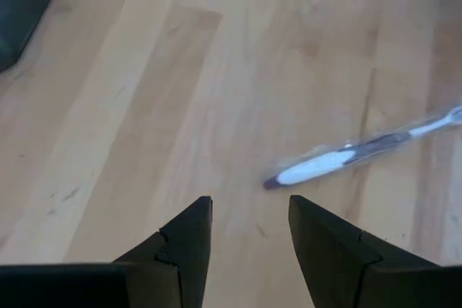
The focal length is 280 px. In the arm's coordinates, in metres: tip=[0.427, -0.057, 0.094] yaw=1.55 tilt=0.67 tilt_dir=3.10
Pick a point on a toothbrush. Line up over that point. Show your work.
Toothbrush: at (328, 162)
Where the gripper would land: (234, 225)
Error right in the picture ≈ 0.069 m
Error up in the picture ≈ 0.043 m
Picture right, in the arm's axes = (cos(yaw), sin(yaw)) = (cos(1.55), sin(1.55)) = (0.021, 1.000)
Picture up, in the arm's axes = (-sin(yaw), cos(yaw)) = (-1.000, 0.021)
Move = error right × picture right + error up × picture up = 0.069 × (0.021, 1.000) + 0.043 × (-1.000, 0.021) = (-0.042, 0.070) m
Goal = tip + move = (0.427, -0.057) + (-0.042, 0.070) = (0.385, 0.013) m
Length of the move = √((-0.042)² + 0.070²) = 0.082 m
Lined up to begin with (within 0.02 m)? 0.082 ≥ 0.02, so no
